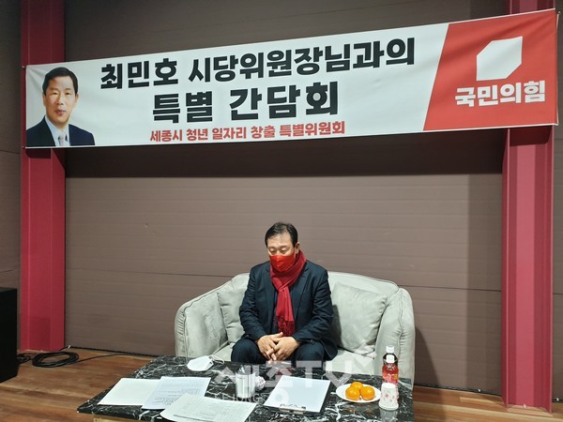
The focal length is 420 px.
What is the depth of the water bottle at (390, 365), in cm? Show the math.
Opposite edges: (390, 345), (390, 383)
Real size ≈ 14.8 cm
Apparent size = 383 − 345 = 38 px
Distance from the camera = focal length × real size ÷ apparent size = 420 × 14.8 ÷ 38 = 163.6 cm
